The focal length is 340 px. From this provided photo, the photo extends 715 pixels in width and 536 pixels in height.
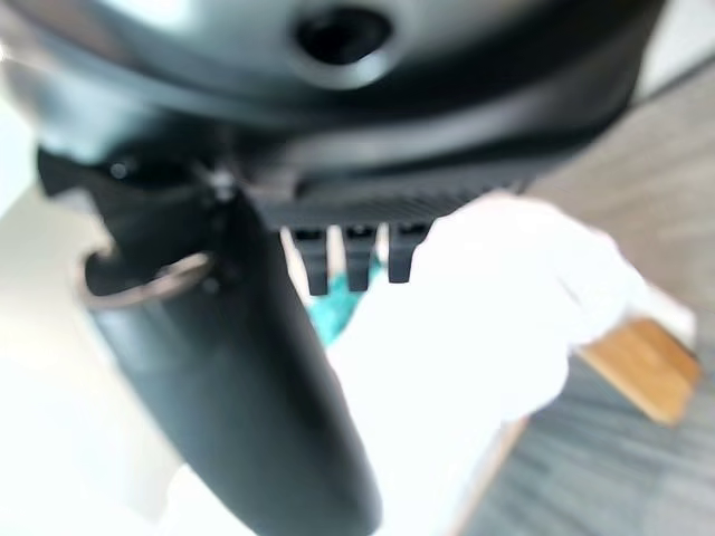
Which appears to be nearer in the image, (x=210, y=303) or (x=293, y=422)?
(x=210, y=303)

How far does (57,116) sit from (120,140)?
11 millimetres

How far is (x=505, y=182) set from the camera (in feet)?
0.228

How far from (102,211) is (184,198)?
0.066ft

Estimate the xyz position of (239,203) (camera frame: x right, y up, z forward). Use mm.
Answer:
(-32, 21, 93)

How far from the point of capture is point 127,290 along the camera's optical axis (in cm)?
9.2

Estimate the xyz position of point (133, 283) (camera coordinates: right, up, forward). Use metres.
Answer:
(-0.061, -0.001, 0.093)

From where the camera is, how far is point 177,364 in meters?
0.103

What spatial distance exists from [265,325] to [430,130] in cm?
7.7

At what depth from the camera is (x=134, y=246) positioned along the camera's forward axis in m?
0.089

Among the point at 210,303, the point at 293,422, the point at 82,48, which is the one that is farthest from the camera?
the point at 293,422

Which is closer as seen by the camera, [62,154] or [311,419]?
[62,154]

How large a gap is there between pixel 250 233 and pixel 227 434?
0.073m

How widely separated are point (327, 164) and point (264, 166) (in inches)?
0.49

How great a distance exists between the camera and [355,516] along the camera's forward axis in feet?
0.510

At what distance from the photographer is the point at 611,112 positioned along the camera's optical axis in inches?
2.47

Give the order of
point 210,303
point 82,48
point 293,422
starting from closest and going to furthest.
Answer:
point 82,48 → point 210,303 → point 293,422

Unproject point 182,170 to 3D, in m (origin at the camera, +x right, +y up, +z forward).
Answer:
(-0.039, 0.025, 0.076)

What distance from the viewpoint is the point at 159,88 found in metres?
0.055

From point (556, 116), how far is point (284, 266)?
3.31 inches

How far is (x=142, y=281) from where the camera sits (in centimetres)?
9.3

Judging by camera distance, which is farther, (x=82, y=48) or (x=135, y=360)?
(x=135, y=360)

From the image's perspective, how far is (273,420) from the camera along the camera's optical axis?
4.71 inches
